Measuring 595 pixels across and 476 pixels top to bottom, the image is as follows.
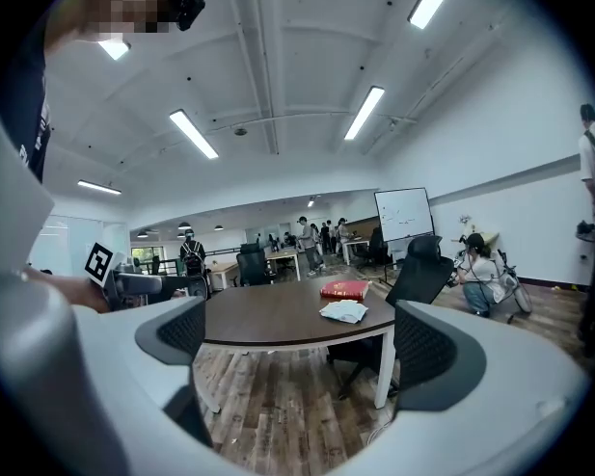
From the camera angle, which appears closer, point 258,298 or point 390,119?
point 258,298

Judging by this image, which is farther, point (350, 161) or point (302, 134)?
point (350, 161)

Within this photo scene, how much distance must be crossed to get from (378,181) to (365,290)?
4028 millimetres

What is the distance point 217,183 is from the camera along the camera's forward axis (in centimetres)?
349.2

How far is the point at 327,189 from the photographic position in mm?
3675

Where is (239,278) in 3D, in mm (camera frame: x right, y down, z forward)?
(-1122, 805, 2684)

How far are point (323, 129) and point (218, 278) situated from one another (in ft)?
14.332

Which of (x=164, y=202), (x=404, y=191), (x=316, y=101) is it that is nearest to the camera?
(x=316, y=101)

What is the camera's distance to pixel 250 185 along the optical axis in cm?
357.0

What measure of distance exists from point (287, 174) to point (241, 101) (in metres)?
2.038

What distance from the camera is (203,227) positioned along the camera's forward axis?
5047 mm

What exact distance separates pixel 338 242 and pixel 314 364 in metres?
4.581

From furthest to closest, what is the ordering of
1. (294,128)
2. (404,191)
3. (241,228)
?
1. (241,228)
2. (294,128)
3. (404,191)

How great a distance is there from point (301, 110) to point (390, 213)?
2.628m

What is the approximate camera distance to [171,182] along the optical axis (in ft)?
10.916

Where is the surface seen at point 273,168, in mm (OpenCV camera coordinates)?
(-640, -1859, 3610)

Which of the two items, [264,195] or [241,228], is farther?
[241,228]

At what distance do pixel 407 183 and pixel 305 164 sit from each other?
103.86 inches

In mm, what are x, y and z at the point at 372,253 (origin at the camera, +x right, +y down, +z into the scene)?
(2121, 460, 3861)

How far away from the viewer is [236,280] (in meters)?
2.681

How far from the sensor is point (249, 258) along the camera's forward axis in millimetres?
2616

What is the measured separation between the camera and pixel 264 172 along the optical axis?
359.5 centimetres

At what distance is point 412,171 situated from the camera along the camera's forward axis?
261.8 cm
